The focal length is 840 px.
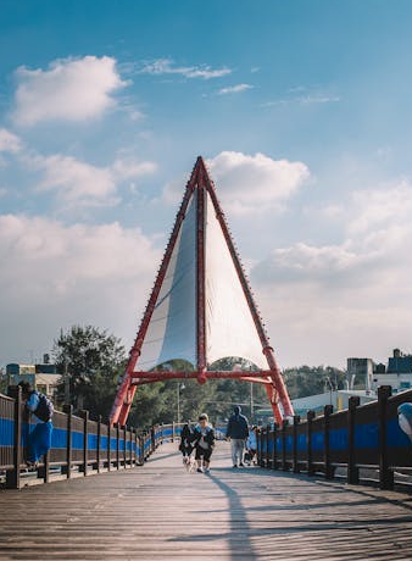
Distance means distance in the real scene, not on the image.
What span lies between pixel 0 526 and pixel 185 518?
1.45 m

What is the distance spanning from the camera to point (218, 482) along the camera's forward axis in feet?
47.5

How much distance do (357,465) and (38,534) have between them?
8.34 metres

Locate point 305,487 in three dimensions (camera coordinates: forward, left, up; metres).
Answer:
(12.49, -1.49, -3.10)

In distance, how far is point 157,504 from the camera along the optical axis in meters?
8.39

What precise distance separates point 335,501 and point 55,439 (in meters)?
7.79

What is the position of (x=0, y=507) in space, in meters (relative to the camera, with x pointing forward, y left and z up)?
(8.07, 2.00, -2.21)

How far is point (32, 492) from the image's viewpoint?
1124cm

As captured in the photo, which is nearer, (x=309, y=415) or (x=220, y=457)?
(x=309, y=415)

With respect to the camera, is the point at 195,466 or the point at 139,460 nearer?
the point at 195,466

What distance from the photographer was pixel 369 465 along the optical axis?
473 inches

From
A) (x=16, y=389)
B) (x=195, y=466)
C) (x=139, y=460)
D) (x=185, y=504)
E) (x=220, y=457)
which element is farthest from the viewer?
(x=220, y=457)

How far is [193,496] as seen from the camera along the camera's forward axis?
32.0ft

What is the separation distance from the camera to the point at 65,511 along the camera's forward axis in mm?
7504

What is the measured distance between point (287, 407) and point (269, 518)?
5930cm

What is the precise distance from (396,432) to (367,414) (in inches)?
72.0

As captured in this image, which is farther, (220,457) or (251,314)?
(251,314)

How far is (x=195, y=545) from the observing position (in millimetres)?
4769

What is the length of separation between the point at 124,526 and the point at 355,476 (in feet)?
26.3

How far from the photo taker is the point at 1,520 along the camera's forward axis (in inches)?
261

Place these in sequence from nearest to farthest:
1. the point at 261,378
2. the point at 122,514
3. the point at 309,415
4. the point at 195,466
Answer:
the point at 122,514, the point at 309,415, the point at 195,466, the point at 261,378

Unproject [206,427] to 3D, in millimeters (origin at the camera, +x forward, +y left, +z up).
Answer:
(21887, -16, -3842)

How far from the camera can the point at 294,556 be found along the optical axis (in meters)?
4.37
